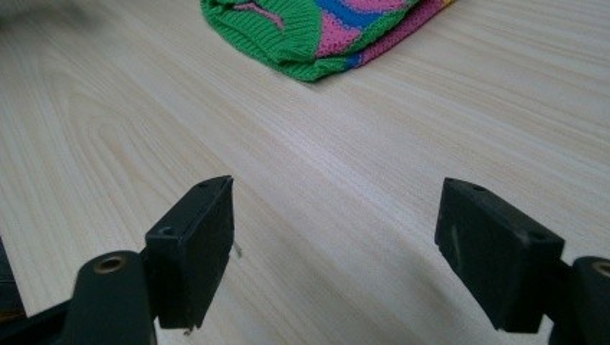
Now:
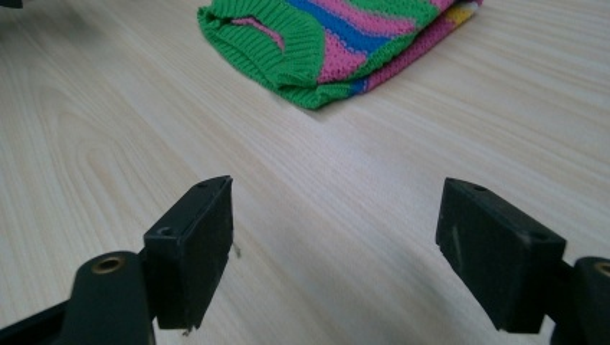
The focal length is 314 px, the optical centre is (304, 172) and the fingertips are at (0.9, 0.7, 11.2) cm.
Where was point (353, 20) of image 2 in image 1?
[348, 1]
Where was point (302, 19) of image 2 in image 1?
[301, 2]
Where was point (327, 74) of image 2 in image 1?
[324, 48]
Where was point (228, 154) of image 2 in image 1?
[232, 124]
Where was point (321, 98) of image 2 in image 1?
[319, 70]
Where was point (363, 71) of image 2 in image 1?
[358, 44]
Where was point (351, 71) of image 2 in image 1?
[347, 44]
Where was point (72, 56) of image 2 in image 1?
[80, 44]
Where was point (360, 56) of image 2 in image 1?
[355, 31]
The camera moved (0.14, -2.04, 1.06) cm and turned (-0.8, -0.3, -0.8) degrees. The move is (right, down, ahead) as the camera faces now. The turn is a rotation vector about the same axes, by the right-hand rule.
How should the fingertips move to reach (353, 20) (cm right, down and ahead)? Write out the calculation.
Same point in image 1: (348, 1)
Lens distortion: small
Without the rotation = (348, 1) rotated by (0.8, 0.3, 0.8) degrees = (352, -4)
Parallax in y = -4 - 20 = -24 px
Pixels from centre = -4 - 172 = -176 px
Depth = (focal length * move down - pixels from centre * move ahead) / parallax = (314 * (-2.04) - (-176) * 1.06) / (-24) = (-640.56 - (-186.56)) / (-24) = -454 / (-24) = 18.9 cm
Right of the camera = (x - centre x) * depth / focal length = (353 - 304) * 18.9 / 314 = 2.9 cm
Down from the camera = (y - centre y) * depth / focal length = (20 - 172) * 18.9 / 314 = -9.1 cm
From the fingertips = (right, down, depth) - fingertips = (2.9, -9.1, 18.9) - (0.9, 0.7, 11.2) = (2.0, -9.8, 7.7) cm
If I closed now, would that point be between the fingertips? no
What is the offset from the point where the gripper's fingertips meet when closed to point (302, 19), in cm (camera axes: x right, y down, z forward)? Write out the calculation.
Same point in image 1: (301, 2)
Lens distortion: small
Without the rotation = (301, 2) rotated by (0.8, 0.3, 0.8) degrees = (305, -4)
Parallax in y = -4 - 19 = -23 px
Pixels from centre = -4 - 172 = -176 px
Depth = (focal length * move down - pixels from centre * move ahead) / parallax = (314 * (-2.04) - (-176) * 1.06) / (-23) = (-640.56 - (-186.56)) / (-23) = -454 / (-23) = 19.7 cm
Right of the camera = (x - centre x) * depth / focal length = (302 - 304) * 19.7 / 314 = -0.1 cm
Down from the camera = (y - centre y) * depth / focal length = (19 - 172) * 19.7 / 314 = -9.6 cm
From the fingertips = (right, down, depth) - fingertips = (-0.1, -9.6, 19.7) - (0.9, 0.7, 11.2) = (-1.0, -10.3, 8.5) cm
If I closed now, would that point be between the fingertips? no
